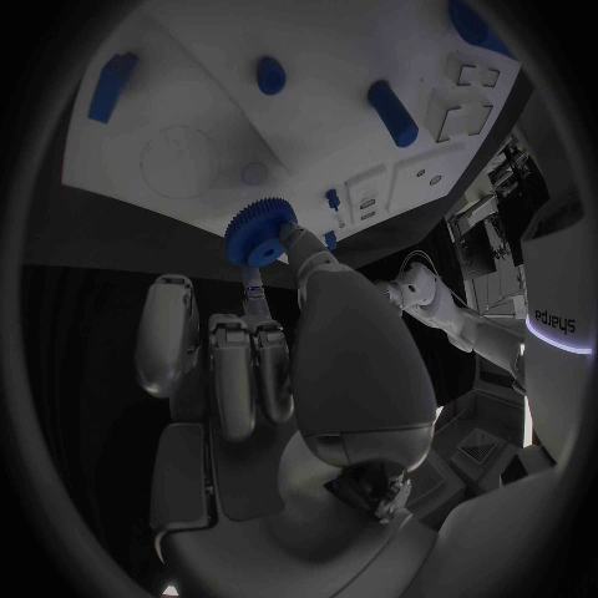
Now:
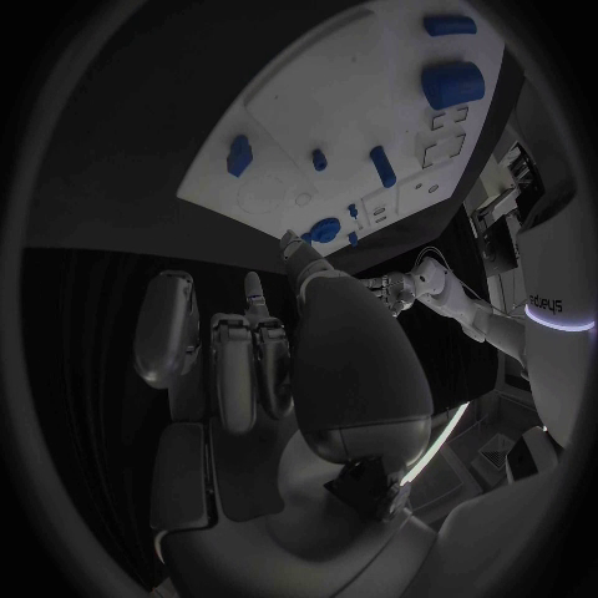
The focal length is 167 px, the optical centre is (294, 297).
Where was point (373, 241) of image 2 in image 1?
[353, 243]
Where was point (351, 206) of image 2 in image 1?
[331, 192]
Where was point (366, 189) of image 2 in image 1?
[354, 168]
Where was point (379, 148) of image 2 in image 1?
[385, 86]
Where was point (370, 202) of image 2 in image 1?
[357, 188]
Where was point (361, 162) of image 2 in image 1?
[354, 105]
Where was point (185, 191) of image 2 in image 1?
[67, 172]
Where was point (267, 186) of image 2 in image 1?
[186, 147]
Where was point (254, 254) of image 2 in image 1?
[199, 260]
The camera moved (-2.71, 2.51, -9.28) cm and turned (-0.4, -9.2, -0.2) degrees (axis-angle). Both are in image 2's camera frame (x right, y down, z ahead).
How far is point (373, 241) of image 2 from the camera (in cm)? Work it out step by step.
In image 1: (353, 243)
Lens distortion: too large to triangulate
Estimated depth ≈ 46.9 cm
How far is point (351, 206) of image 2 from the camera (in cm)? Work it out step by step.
In image 1: (331, 192)
Lens distortion: too large to triangulate
Estimated depth ≈ 26.8 cm
